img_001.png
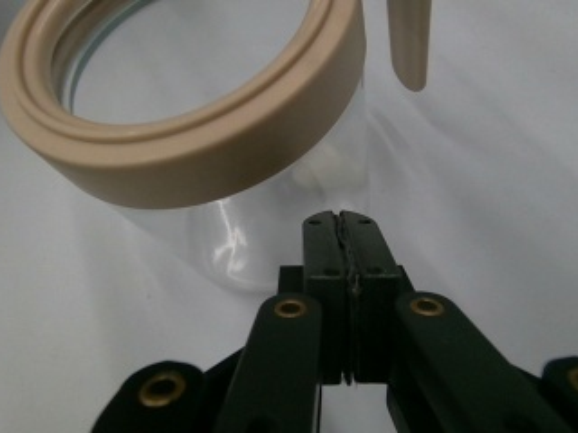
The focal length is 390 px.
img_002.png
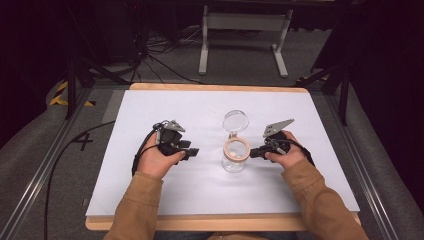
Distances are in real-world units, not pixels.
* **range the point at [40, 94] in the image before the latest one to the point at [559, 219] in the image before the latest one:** 16 cm
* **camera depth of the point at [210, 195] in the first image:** 8 cm
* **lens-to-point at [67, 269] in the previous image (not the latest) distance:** 17 cm
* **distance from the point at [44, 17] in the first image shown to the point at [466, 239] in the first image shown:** 15 cm
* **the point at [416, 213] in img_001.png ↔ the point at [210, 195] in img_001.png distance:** 10 cm
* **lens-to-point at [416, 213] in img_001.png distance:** 15 cm
